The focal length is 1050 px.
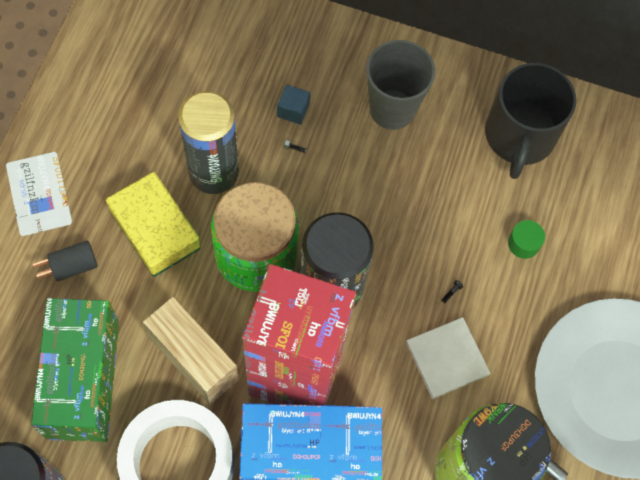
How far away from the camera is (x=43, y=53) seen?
202.6 centimetres

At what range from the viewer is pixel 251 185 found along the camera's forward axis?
1011 millimetres

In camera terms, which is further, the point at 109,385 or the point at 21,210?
the point at 21,210

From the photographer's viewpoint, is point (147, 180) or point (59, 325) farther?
point (147, 180)

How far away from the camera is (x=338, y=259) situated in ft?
3.157

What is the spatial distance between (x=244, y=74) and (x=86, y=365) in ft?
1.252

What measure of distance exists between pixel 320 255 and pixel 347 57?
0.309 metres

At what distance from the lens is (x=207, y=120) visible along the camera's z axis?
0.995 metres

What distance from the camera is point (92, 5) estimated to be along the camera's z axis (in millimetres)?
1191

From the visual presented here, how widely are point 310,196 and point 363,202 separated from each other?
0.185ft

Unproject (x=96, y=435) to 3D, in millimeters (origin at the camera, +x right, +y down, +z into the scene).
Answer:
(-209, 183, 985)

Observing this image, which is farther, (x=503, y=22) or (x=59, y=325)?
(x=503, y=22)

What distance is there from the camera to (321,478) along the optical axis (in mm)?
930

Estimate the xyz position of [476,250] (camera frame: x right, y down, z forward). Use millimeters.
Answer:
(164, 11, 1102)

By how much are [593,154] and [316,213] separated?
1.020ft

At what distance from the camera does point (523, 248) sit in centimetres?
107.9

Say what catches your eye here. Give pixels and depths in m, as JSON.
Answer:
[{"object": "cube", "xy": [293, 104], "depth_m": 1.124}, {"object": "cup", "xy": [400, 80], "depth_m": 1.145}]

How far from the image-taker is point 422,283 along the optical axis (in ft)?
3.564
